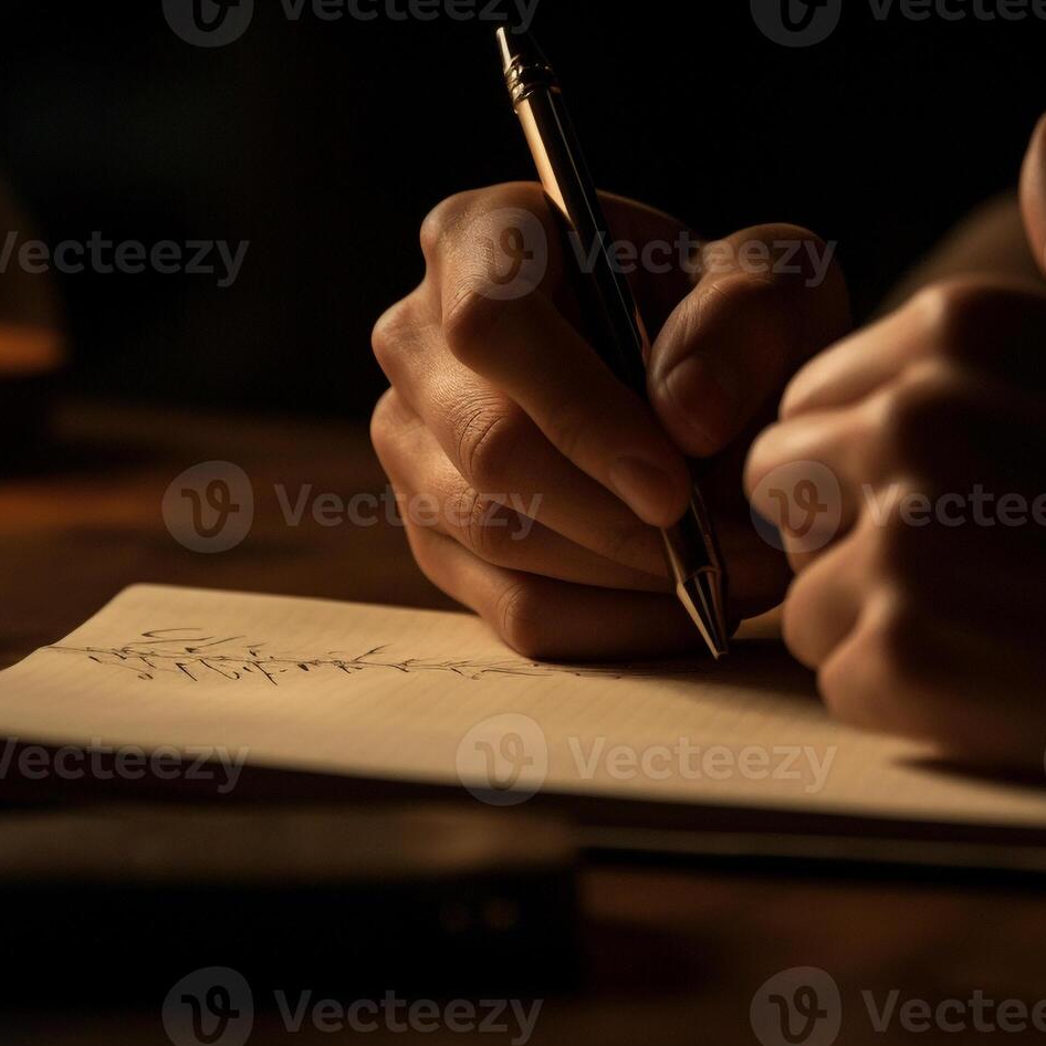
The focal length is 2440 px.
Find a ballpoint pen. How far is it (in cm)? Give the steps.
Pixel: (610, 307)
Opposite edges: (508, 29), (723, 649)
Apparent span = sqrt((723 - 508)^2 + (649 - 29)^2) = 656 px
Actual span: about 12.0 cm
Distance from the camera = focal length * actual span / apparent span = 2440 * 12.0 / 656 = 44.6 cm
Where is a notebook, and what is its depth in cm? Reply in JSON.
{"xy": [462, 736], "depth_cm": 36.9}
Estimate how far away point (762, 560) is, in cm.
46.0
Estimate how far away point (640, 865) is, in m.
0.345
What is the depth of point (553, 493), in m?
0.438
